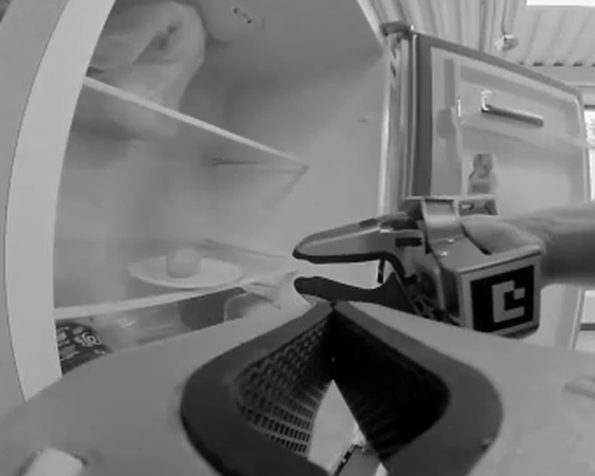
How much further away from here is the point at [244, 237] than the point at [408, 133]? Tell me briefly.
I'd say 0.202 meters.
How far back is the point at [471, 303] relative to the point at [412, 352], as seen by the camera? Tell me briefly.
Just about 0.062 meters.
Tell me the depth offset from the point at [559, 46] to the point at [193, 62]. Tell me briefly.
Just about -0.959 meters.
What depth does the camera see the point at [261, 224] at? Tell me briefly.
Looks like 0.563 meters.
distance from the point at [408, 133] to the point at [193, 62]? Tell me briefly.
My estimate is 0.371 meters.
